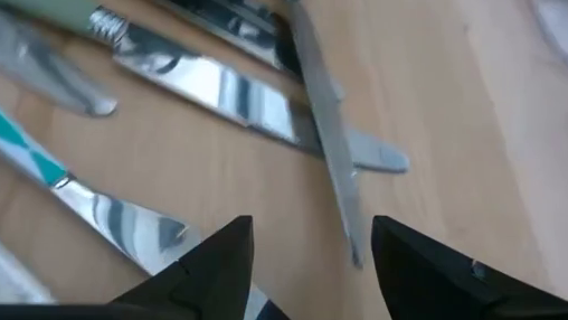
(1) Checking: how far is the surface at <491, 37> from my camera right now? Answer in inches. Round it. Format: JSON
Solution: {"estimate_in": 8}
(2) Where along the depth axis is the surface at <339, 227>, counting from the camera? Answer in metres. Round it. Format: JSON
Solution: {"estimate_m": 0.11}
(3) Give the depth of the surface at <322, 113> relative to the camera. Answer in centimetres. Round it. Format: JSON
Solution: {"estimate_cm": 13}
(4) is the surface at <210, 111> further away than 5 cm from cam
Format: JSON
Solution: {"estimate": true}
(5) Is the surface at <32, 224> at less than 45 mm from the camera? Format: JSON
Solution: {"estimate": false}
